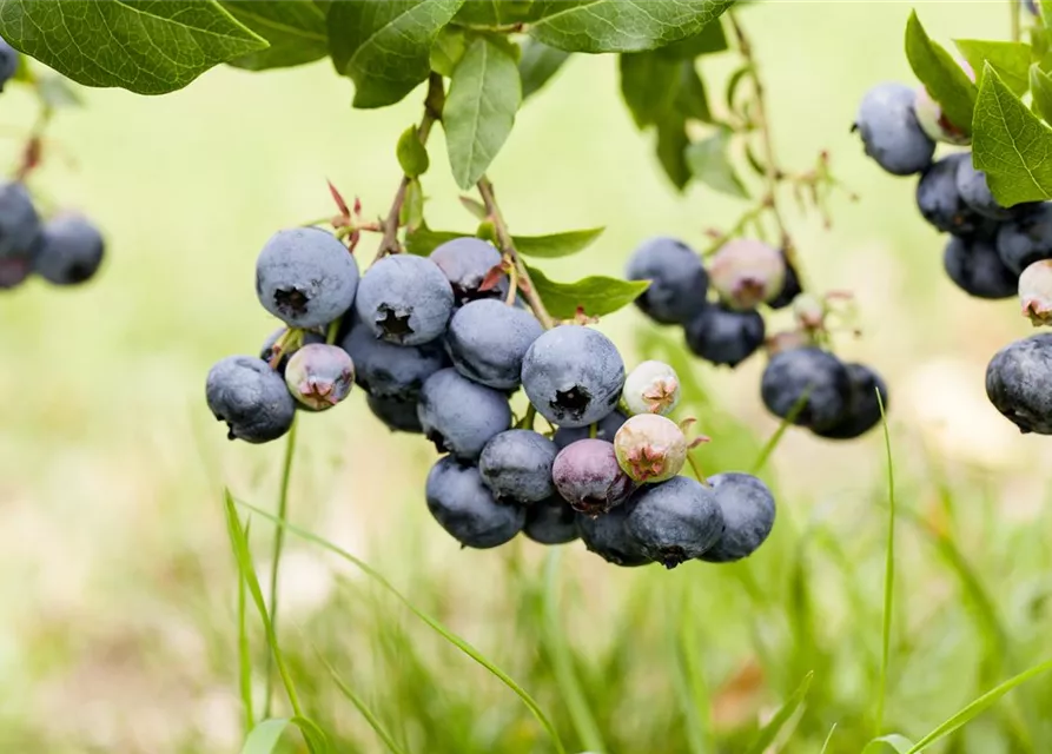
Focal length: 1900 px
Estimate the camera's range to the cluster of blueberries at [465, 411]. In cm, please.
28.5 centimetres.
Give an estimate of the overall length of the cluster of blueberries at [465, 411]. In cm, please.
8.4 centimetres.
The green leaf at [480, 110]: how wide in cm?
1.1 centimetres.
